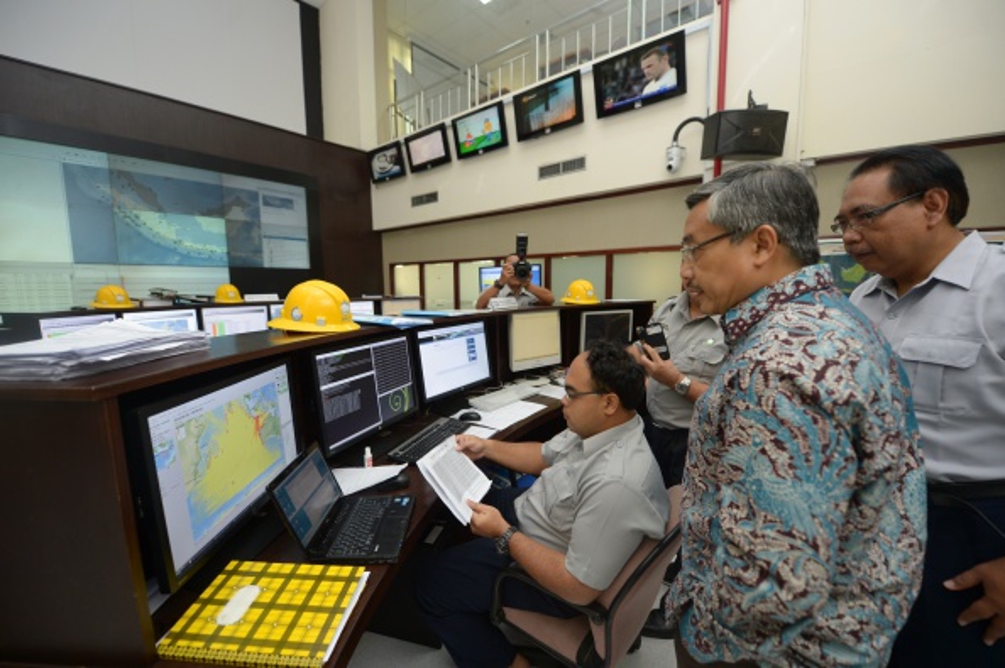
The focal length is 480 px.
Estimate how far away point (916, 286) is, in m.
1.228
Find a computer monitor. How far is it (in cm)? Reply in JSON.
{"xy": [208, 465], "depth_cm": 104.8}
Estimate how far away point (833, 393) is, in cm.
72.8
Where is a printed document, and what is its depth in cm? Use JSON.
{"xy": [454, 477], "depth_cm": 150.9}
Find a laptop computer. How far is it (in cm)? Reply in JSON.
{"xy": [337, 514], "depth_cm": 125.5}
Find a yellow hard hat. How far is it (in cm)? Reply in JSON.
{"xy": [315, 308], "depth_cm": 147.2}
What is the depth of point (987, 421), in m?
1.108
